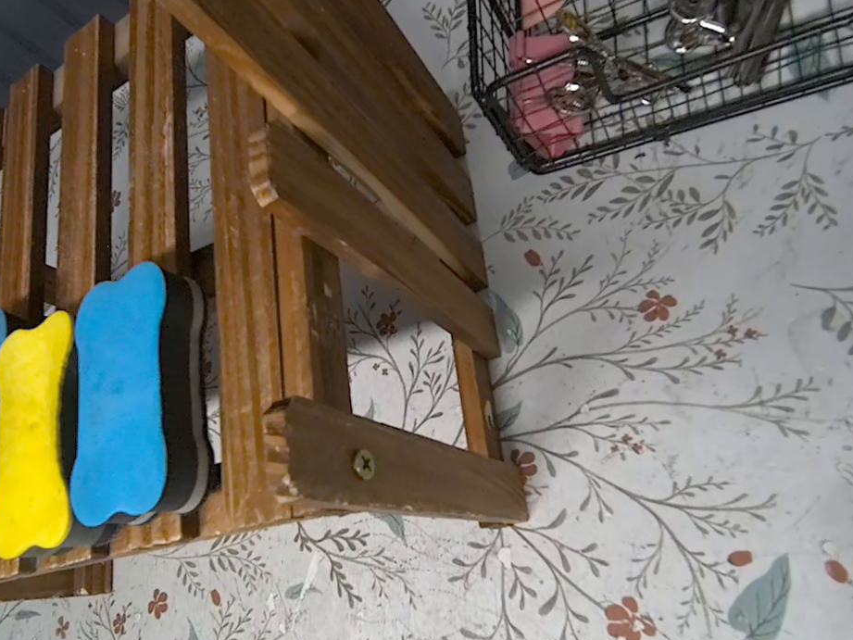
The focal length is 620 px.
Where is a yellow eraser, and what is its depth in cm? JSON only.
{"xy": [31, 504], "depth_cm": 19.3}
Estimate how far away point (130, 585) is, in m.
0.41
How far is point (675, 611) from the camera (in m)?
0.26
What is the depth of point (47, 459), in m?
0.19
